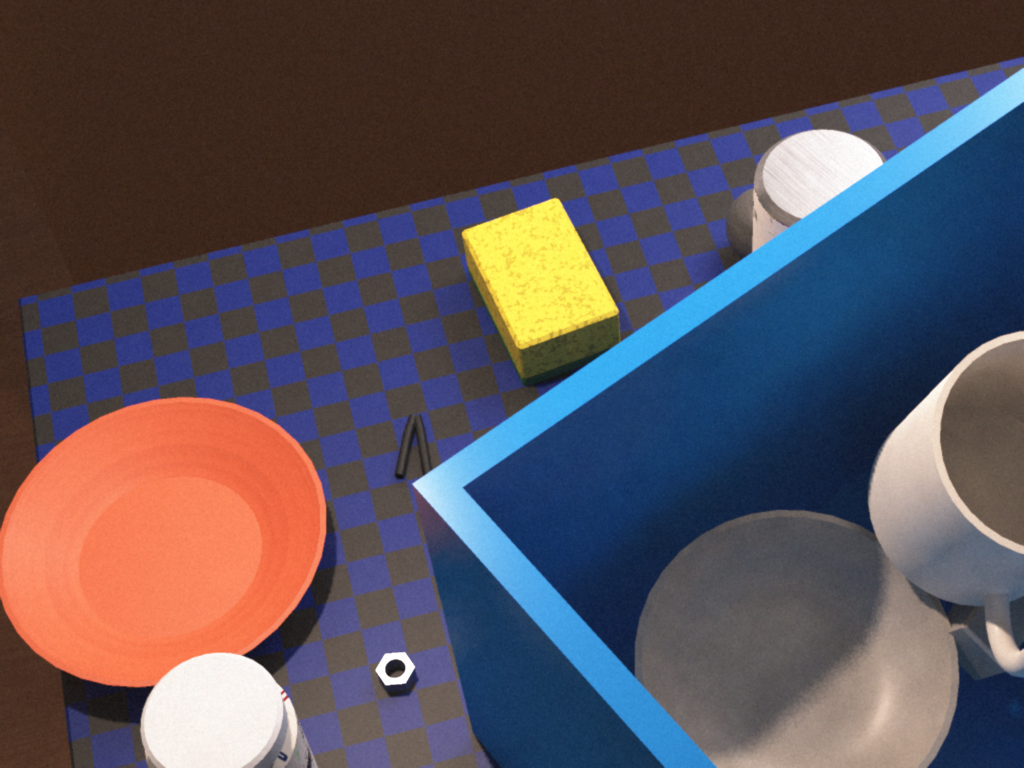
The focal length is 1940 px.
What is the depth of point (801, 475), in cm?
92.2
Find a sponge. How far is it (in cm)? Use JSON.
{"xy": [541, 291], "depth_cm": 101.1}
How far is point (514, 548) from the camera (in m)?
0.711
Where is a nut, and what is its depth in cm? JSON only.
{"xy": [392, 663], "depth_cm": 93.0}
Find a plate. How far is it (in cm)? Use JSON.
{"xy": [161, 540], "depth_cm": 98.2}
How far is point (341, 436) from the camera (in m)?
1.014
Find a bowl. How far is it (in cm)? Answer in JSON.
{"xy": [798, 648], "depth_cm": 83.9}
